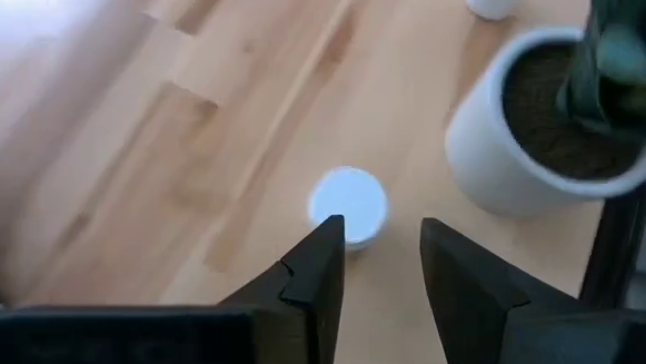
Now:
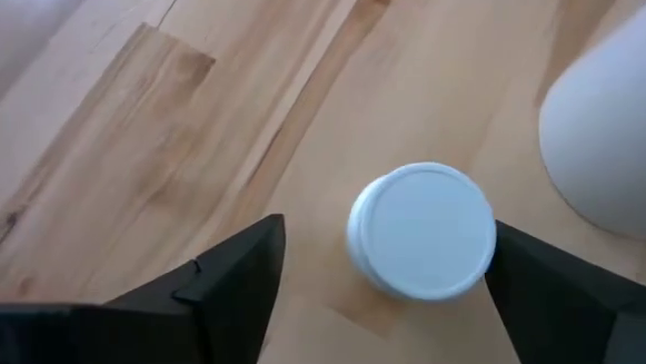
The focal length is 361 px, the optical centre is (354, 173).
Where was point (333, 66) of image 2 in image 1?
[301, 106]
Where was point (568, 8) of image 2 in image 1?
[467, 59]
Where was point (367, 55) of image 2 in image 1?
[325, 97]
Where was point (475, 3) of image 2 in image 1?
[401, 58]
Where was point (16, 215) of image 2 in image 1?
[87, 216]
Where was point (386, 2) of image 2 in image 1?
[339, 61]
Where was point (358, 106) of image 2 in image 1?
[320, 134]
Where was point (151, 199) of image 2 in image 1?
[178, 203]
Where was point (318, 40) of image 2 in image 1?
[291, 89]
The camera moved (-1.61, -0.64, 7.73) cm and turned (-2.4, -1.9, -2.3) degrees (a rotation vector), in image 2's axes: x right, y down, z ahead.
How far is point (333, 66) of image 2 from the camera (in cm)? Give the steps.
Match in image 1: (301, 106)
Lens distortion: small
Without the rotation = (301, 106) rotated by (2.4, 1.9, 2.3) degrees = (316, 89)
Parallax in y = 89 - 66 = 23 px
Pixels from centre = 89 - 173 = -84 px
Depth = (focal length × move down - pixels from centre × move ahead) / parallax = (361 × (-0.64) - (-84) × 7.73) / 23 = (-231.04 - (-649.32)) / 23 = 418.28 / 23 = 18.2 cm
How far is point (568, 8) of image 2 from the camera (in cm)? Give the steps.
Match in image 1: (467, 59)
Lens distortion: small
Without the rotation = (467, 59) rotated by (2.4, 1.9, 2.3) degrees = (487, 46)
Parallax in x = 487 - 568 = -81 px
Pixels from centre = 487 - 354 = 133 px
Depth = (focal length × move right - pixels from centre × move ahead) / parallax = (361 × (-1.61) - 133 × 7.73) / (-81) = (-581.21 - 1028.09) / (-81) = -1609.3 / (-81) = 19.9 cm
